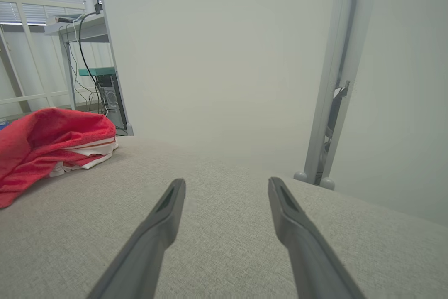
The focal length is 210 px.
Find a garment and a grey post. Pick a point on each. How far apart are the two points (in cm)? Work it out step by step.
Garment: at (33, 145), depth ≈ 31.0 cm
Grey post: at (322, 104), depth ≈ 51.4 cm
Difference in the image plane ≈ 55.7 cm
Depth difference = 51.4 - 31.0 = 20.4 cm
Straight-line distance = √(difference in the image plane² + depth difference²) = √(55.7² + 20.4²) = 59.3 cm
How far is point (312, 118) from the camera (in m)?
0.538
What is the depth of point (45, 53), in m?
2.187
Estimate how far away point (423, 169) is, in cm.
43.5
